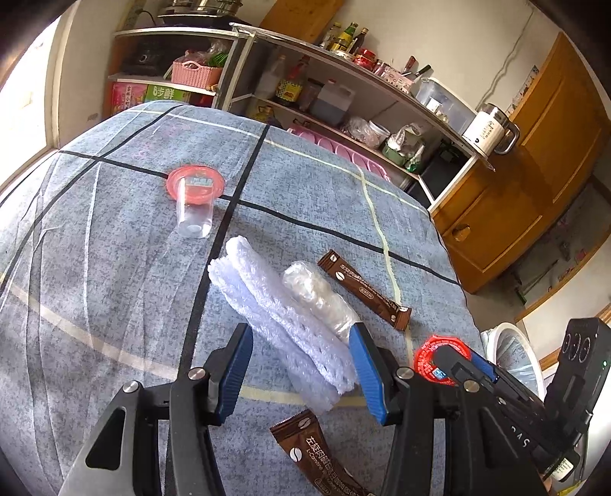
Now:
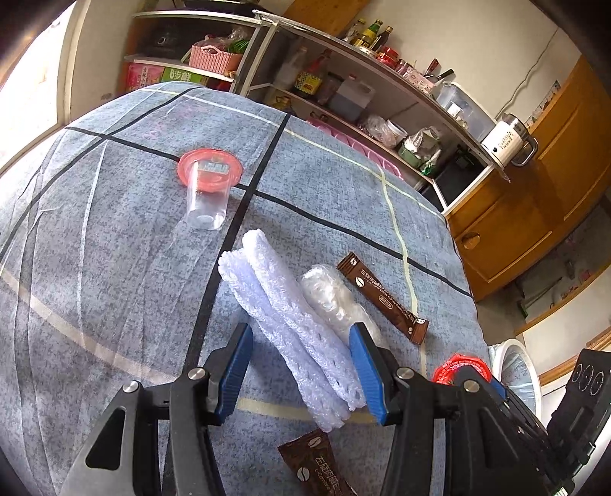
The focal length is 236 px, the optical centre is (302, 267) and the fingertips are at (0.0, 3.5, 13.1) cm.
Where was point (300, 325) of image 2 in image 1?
[283, 318]
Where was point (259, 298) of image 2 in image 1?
[245, 297]
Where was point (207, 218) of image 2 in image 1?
[196, 227]
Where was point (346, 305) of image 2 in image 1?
[325, 294]
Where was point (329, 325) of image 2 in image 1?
[312, 315]
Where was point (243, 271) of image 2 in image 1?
[230, 275]
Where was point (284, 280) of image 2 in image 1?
[265, 279]
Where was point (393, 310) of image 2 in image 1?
[375, 300]
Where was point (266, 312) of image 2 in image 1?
[253, 309]
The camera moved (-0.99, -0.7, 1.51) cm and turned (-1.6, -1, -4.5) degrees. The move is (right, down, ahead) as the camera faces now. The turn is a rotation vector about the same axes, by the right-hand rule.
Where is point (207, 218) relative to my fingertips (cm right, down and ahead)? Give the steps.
Same point in image 1: (196, 227)
Lens distortion: small
Corrected for the turn = (196, 227) rotated by (1.6, 1, 4.5) degrees = (204, 212)
Parallax in y = 212 - 218 = -6 px, too small to triangulate
Depth ~ 13.8 cm
Right of the camera ~ -6.0 cm
Down from the camera ~ -3.1 cm
Offset = (right, down, depth) - fingertips = (-6.0, -3.1, 13.8) - (0.0, 3.5, 13.1) = (-6.0, -6.6, 0.7) cm
If I closed now, would that point be between the fingertips? no
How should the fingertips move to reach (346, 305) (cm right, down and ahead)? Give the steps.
Same point in image 1: (325, 294)
Lens distortion: too large to triangulate
Depth ~ 13.2 cm
Right of the camera = (x - centre x) * depth / focal length = (346 - 302) * 13.2 / 236 = 2.5 cm
Down from the camera = (y - centre y) * depth / focal length = (305 - 267) * 13.2 / 236 = 2.1 cm
Offset = (right, down, depth) - fingertips = (2.5, 2.1, 13.2) - (0.0, 3.5, 13.1) = (2.5, -1.4, 0.1) cm
If I closed now, would that point be between the fingertips? maybe
